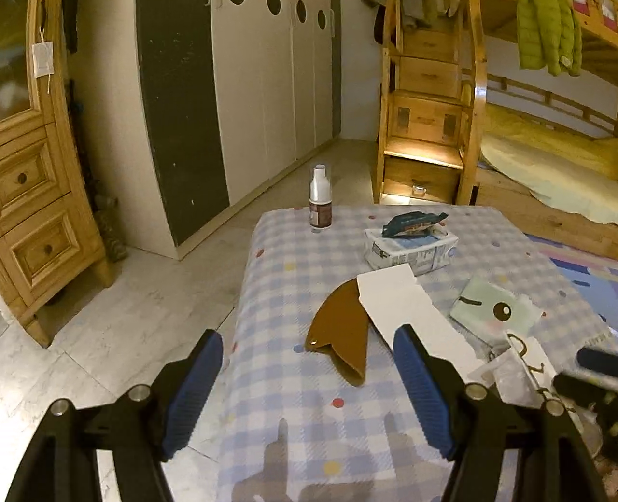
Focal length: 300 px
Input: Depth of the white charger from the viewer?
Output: Not found.
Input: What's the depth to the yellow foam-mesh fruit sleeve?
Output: Not found.
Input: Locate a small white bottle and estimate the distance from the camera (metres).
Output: (x=319, y=205), 0.423 m
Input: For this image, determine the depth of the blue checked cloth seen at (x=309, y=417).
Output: 0.203 m.
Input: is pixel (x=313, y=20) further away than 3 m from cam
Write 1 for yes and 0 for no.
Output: 0
